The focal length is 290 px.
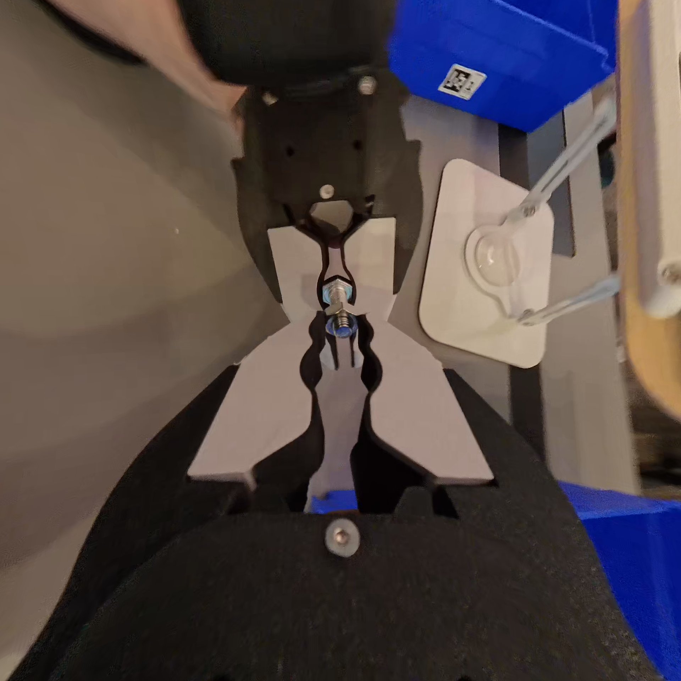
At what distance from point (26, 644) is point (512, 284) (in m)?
0.500

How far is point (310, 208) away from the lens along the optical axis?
0.152 metres

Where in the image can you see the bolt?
(337, 294)

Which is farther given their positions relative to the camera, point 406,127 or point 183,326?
point 406,127

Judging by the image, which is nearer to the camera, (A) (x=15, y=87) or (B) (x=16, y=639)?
(B) (x=16, y=639)

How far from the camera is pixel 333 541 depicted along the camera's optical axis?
50 mm

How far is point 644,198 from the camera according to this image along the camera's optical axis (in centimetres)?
15.7

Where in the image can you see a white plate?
(475, 294)

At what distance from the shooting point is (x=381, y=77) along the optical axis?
116mm

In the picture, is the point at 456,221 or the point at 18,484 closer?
the point at 18,484

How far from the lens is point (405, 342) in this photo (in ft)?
0.344

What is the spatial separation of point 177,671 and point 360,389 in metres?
0.238

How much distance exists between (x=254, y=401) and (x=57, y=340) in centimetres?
22.7

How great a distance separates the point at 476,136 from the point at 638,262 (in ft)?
0.955

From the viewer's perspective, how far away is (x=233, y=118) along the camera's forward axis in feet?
0.610

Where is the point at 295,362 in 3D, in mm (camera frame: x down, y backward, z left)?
(7, -94, 15)

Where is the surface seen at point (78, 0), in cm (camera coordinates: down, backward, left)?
(-23.8, -20.0, 18.4)

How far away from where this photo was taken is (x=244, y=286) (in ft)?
0.834

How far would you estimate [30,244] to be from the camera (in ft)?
0.698
